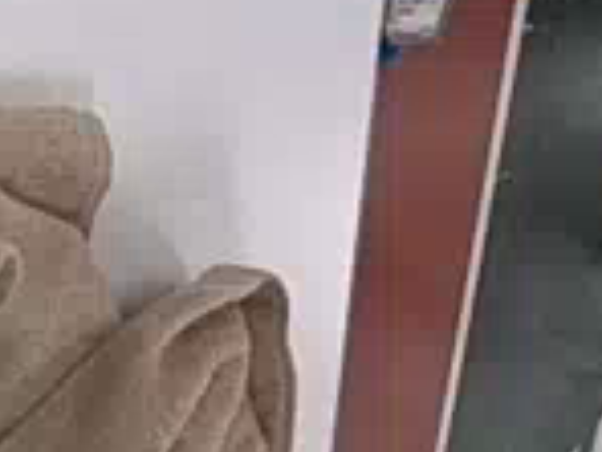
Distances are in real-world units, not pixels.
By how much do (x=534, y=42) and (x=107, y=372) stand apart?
306.3 cm

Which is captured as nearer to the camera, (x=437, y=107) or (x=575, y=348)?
(x=437, y=107)

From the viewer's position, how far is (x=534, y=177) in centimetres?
356.6

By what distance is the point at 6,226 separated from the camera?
1.091 ft

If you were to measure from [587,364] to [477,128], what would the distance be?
2.723 meters

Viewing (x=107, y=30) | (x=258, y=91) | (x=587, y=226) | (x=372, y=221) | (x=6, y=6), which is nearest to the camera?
(x=6, y=6)

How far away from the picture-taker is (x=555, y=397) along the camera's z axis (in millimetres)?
4699

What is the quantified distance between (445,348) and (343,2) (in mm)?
2764

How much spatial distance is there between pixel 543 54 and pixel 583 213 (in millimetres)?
1233

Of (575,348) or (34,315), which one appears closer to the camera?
(34,315)

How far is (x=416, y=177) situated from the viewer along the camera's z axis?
2.644m

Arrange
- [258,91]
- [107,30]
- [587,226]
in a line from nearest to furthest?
[107,30], [258,91], [587,226]

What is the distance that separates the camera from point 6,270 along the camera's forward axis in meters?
0.324

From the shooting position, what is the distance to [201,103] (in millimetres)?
442

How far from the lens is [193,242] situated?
0.464 meters

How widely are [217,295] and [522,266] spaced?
3.480 metres

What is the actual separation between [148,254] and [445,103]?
232.8cm

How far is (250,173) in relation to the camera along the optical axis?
0.492m

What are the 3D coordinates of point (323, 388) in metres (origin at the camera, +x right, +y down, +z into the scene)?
(0.015, 0.116, 0.622)

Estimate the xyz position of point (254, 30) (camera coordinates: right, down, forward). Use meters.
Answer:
(-0.025, -0.100, 0.464)

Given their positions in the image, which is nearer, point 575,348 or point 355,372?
point 355,372

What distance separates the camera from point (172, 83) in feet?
1.384

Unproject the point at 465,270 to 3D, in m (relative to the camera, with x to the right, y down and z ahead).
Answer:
(0.569, 0.162, 3.147)
